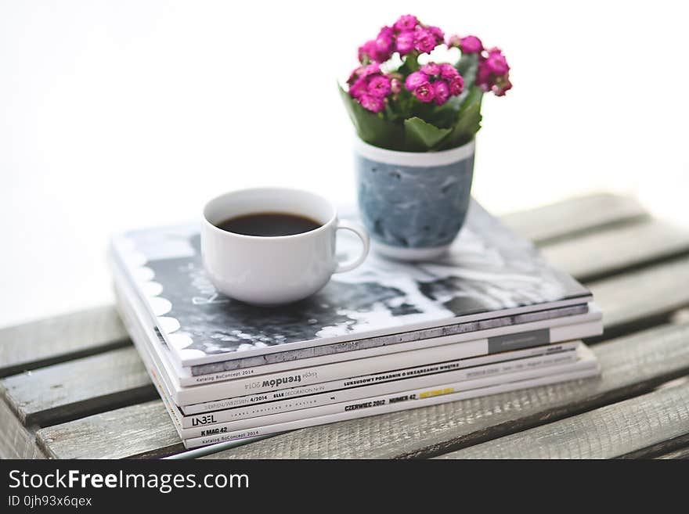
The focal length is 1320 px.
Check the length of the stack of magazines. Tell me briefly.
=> It's 326 millimeters long.
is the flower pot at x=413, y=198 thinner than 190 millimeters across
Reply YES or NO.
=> YES
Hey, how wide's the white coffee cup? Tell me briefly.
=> 81 millimeters or so.
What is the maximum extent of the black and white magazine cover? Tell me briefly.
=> Best guess, 311 millimeters.
